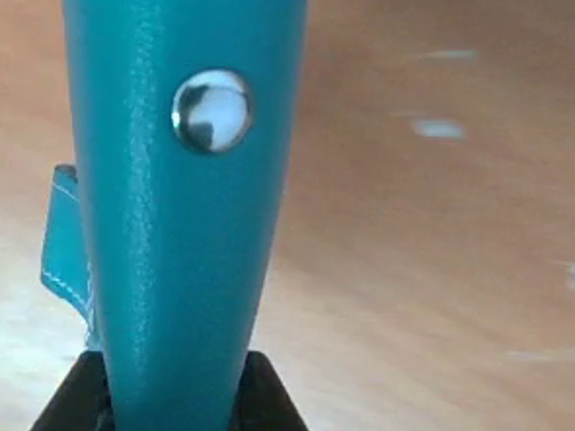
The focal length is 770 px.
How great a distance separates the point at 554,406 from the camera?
0.198 metres

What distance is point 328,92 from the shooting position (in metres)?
0.191

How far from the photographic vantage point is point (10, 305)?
0.209 m

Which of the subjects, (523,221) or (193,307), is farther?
(523,221)

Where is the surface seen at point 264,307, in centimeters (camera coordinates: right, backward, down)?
(-0.7, -20.2, 2.3)

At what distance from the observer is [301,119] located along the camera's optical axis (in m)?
0.193

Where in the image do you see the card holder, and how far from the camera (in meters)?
(176, 168), 0.064 meters

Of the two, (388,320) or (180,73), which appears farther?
(388,320)

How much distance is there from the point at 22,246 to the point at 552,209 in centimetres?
13.6

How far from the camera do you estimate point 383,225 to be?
19.5 cm

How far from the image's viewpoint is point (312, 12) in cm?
18.8

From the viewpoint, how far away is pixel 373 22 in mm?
187

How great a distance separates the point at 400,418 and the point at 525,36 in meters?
0.098

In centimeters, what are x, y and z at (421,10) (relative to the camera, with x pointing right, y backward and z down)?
(3.2, -18.6, -4.9)

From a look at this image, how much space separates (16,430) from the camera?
0.215m
